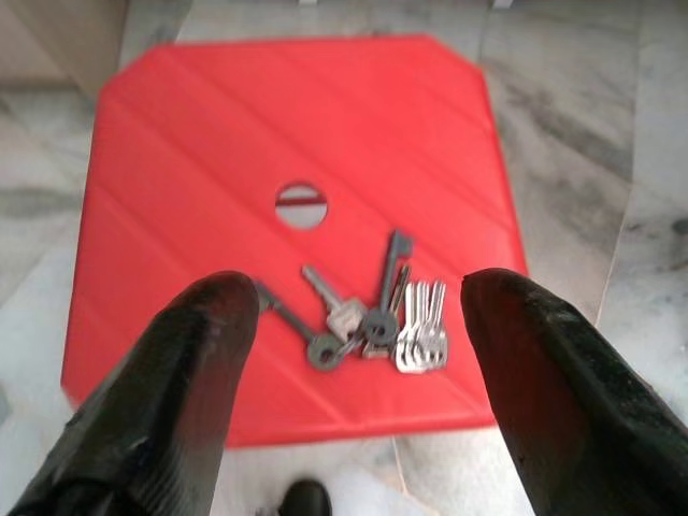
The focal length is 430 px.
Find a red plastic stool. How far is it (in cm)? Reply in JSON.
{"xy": [216, 141], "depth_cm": 27.7}
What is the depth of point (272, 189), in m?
0.265
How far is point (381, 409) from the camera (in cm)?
22.3
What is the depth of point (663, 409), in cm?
5.7
